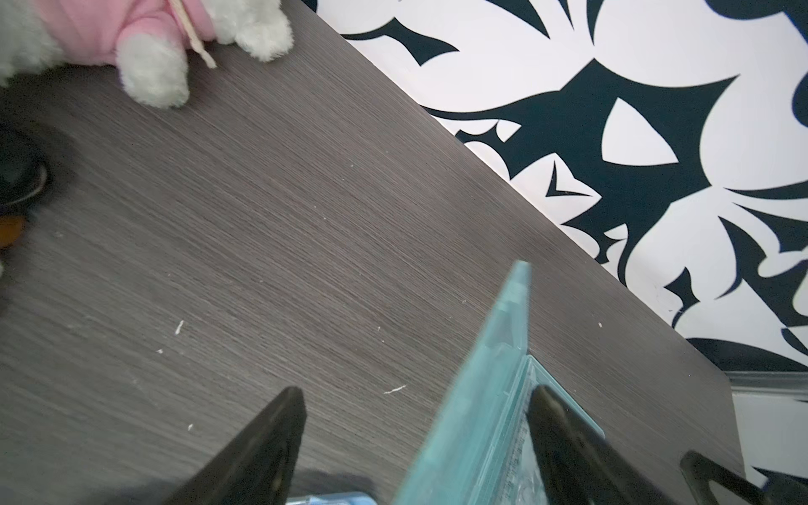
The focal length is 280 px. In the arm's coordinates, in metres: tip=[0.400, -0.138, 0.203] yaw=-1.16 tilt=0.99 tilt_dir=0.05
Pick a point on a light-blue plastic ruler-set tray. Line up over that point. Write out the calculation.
Light-blue plastic ruler-set tray: at (492, 453)
Where the gripper would land: (308, 391)
Gap right in the image ≈ 0.196 m
Gap up in the image ≈ -0.058 m
Image right, in the arm's axes = (cos(yaw), sin(yaw)) = (cos(-1.16), sin(-1.16)) = (0.399, -0.917)
Image up, in the arm's axes = (-sin(yaw), cos(yaw)) = (0.917, 0.399)
Move = gap right * image right + gap up * image up = 0.196 * (0.399, -0.917) + (-0.058) * (0.917, 0.399) = (0.025, -0.203) m
Goal = tip + move = (0.400, -0.138) + (0.025, -0.203) = (0.425, -0.341) m
Length of the move = sqrt(0.025^2 + (-0.203)^2) = 0.205 m
Lined up to begin with (within 0.02 m)? 0.205 >= 0.02, so no
